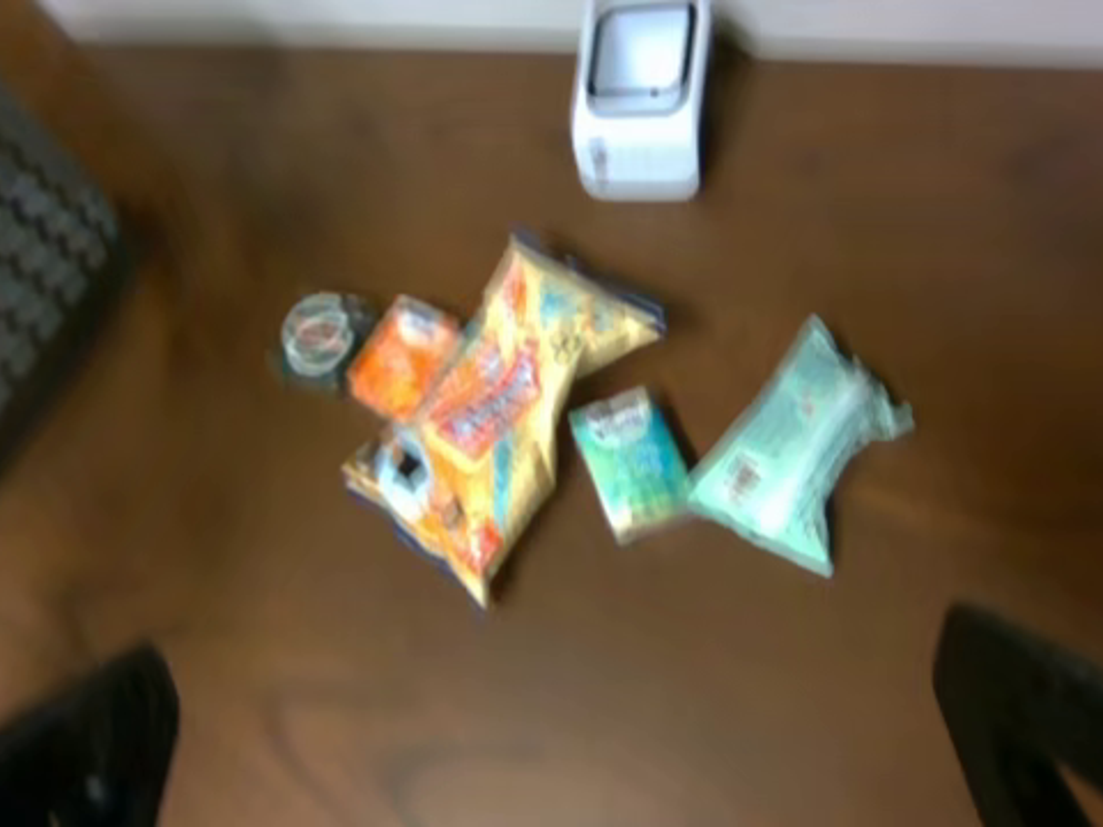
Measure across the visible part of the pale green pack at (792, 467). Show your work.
Physical size ~ 11.5 cm
Edge pixels: (752, 540), (852, 361)
Apparent size = sqrt((852 - 752)**2 + (540 - 361)**2) = 205 px
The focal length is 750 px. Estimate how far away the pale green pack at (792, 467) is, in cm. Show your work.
Distance = focal length * physical size / apparent size = 750 * 11.5 / 205 = 42.1 cm
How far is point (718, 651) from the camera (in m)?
0.405
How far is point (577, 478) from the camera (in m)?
0.471
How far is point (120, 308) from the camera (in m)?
0.664
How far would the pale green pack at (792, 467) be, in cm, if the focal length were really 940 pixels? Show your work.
Distance = focal length * physical size / apparent size = 940 * 11.5 / 205 = 52.7 cm
